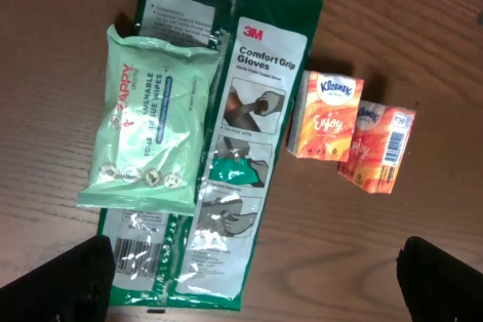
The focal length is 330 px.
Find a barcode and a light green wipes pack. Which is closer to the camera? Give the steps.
Barcode: at (135, 253), depth ≈ 27.2 cm
Light green wipes pack: at (161, 74), depth ≈ 22.6 cm
Comparison: 22.6 < 27.2
Answer: light green wipes pack
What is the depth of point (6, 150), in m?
0.24
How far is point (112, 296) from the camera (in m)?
0.28
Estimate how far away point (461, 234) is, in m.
0.40
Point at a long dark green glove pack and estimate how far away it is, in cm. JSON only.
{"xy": [225, 3], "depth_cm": 24.9}
